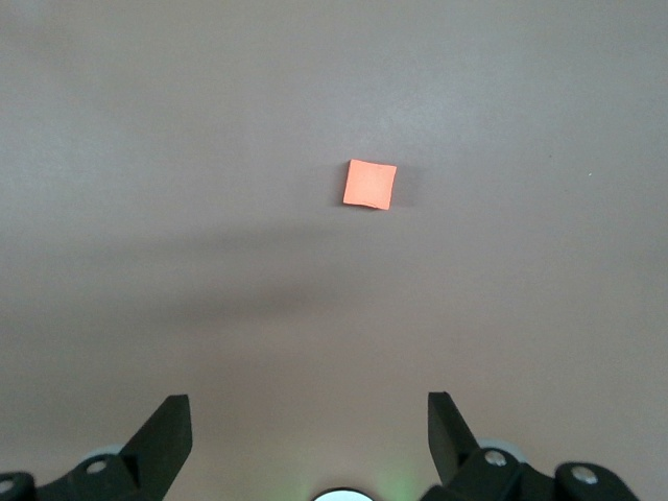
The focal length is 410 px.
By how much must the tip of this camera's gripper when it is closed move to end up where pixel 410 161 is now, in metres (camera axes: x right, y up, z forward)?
(0.120, 0.193, 0.430)

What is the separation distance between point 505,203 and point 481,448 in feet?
1.801

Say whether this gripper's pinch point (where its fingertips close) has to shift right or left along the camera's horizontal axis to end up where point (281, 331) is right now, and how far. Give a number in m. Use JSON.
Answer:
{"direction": "left", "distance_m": 0.079}

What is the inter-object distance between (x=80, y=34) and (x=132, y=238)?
0.296m

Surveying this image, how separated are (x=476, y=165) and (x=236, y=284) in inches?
16.10

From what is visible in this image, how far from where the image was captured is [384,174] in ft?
1.907

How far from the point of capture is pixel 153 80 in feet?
1.894

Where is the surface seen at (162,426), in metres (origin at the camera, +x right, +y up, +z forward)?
(-0.055, -0.055, 0.126)

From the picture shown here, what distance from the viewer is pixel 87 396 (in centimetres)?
69.2

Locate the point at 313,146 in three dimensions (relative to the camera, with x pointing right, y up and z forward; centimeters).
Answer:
(-3.4, 15.5, 59.2)

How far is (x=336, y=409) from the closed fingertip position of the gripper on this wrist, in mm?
562

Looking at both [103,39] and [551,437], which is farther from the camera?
[551,437]

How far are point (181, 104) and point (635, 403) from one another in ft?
2.841

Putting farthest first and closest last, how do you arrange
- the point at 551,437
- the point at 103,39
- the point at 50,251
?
1. the point at 551,437
2. the point at 50,251
3. the point at 103,39

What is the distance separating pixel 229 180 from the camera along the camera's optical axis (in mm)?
606

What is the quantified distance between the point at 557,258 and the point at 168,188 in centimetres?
60.5

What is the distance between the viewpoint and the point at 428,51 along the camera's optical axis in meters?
0.559

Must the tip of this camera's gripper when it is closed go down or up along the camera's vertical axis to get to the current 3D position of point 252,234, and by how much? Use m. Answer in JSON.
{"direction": "up", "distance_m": 0.087}

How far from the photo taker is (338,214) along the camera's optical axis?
0.614m

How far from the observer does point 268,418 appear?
69.2 cm

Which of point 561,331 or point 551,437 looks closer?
point 561,331

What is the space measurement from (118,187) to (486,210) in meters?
0.560

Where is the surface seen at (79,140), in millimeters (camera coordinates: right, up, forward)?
(-384, 167, 598)

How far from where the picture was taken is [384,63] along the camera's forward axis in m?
0.564

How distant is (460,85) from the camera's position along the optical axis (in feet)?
1.863

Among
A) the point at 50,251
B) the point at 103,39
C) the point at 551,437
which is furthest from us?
the point at 551,437
